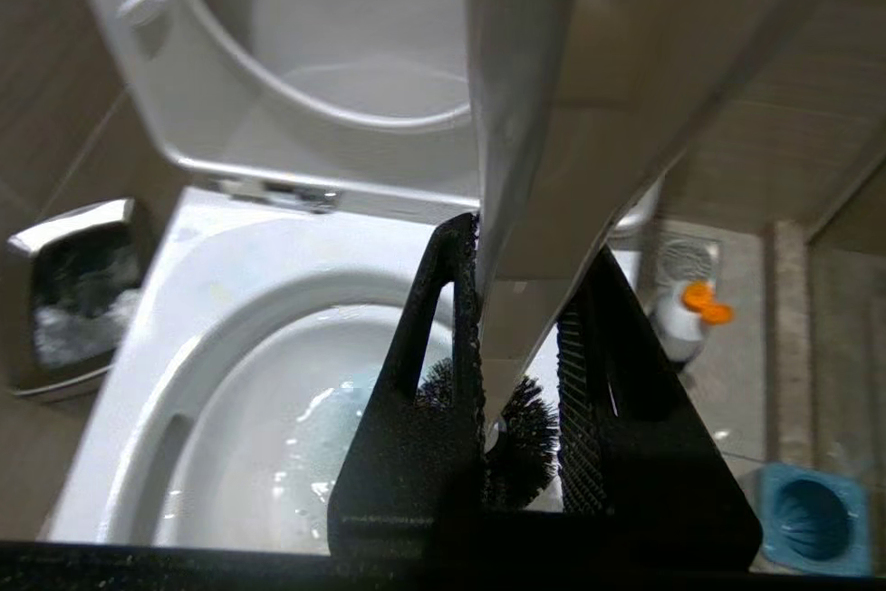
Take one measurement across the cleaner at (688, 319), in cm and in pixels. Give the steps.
Actual span: about 6.6 cm
Endpoints: (662, 293), (706, 337)
Span in the image = sqrt((706 - 662)^2 + (337 - 293)^2) = 62 px
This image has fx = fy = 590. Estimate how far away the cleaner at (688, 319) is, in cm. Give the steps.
Distance = focal length * actual span / span in the image = 590 * 6.6 / 62 = 62.8 cm
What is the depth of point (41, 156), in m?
0.703
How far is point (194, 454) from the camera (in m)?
0.490
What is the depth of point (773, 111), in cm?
70.3
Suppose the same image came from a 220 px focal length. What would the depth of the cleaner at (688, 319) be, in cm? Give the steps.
Distance = focal length * actual span / span in the image = 220 * 6.6 / 62 = 23.4 cm
